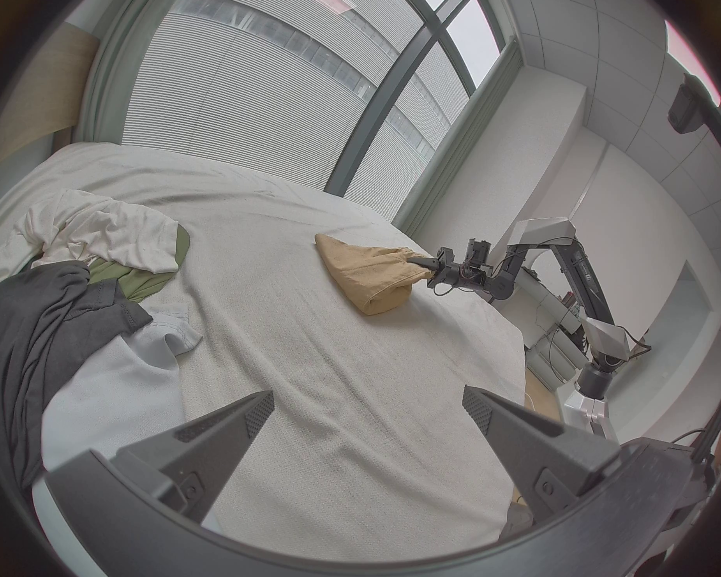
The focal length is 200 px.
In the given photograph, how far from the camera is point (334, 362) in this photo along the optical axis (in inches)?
9.90

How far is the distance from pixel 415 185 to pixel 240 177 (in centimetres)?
152.8

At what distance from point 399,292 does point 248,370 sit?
1.000 feet

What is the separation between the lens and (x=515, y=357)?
1.959 feet

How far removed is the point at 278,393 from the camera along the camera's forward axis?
0.181 metres

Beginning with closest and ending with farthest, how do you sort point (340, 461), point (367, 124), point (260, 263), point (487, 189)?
point (340, 461)
point (260, 263)
point (367, 124)
point (487, 189)

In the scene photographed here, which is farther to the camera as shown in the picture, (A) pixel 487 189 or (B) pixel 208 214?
(A) pixel 487 189

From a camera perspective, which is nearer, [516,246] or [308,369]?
[308,369]

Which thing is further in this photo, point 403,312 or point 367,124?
point 367,124

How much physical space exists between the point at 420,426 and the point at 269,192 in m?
0.797

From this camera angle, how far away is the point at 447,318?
1.731 ft

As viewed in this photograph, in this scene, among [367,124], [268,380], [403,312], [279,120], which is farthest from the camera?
[367,124]

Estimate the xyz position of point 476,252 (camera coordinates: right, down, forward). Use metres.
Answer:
(0.277, -0.087, 0.440)

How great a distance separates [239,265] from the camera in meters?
0.297

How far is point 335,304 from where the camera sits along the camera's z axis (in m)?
0.349

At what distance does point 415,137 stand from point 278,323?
1817 millimetres

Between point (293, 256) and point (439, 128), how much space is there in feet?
6.286

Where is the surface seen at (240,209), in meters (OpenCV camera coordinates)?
(-0.299, -0.198, 0.438)

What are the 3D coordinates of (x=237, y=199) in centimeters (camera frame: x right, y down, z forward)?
(-33.4, -24.2, 47.1)

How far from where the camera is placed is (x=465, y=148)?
1.588 metres

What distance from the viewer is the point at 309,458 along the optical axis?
0.476ft

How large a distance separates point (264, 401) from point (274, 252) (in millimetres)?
341

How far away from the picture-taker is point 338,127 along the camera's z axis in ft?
3.697
